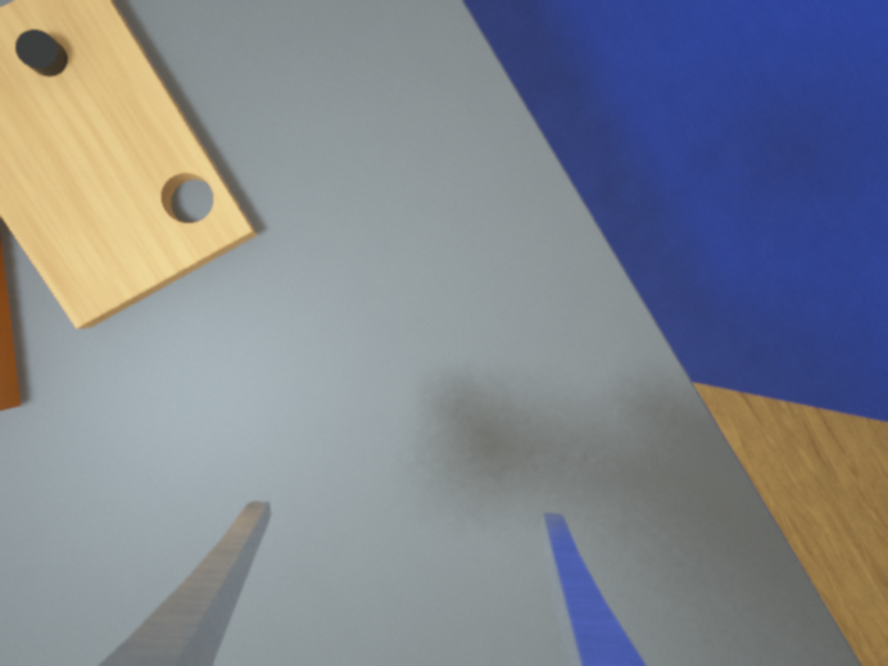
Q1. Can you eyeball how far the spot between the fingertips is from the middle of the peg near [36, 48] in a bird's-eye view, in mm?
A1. 215mm

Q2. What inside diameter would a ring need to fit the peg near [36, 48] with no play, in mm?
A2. 16mm

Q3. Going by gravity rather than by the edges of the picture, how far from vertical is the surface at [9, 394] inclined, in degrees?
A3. 0°

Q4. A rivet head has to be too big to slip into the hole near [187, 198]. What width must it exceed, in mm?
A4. 22mm

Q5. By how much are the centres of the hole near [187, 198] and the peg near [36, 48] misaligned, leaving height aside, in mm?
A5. 79mm

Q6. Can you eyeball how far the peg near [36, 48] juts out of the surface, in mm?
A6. 7mm

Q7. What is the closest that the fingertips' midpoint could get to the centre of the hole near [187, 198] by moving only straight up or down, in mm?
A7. 136mm

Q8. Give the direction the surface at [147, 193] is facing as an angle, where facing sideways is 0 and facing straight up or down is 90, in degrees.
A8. 90°

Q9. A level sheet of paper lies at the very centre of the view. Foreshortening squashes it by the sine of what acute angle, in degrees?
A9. 82°

